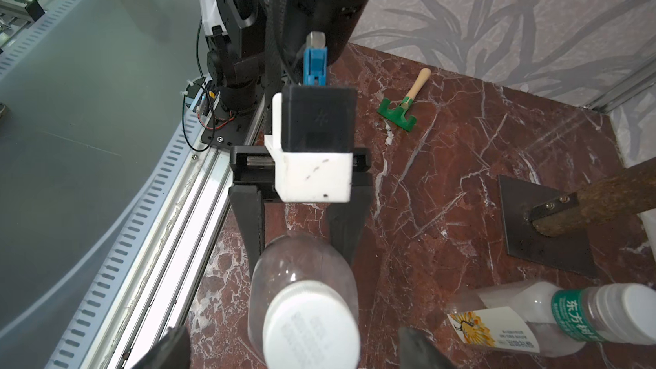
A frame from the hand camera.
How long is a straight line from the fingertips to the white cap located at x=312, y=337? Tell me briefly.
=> 1.3 cm, roughly.
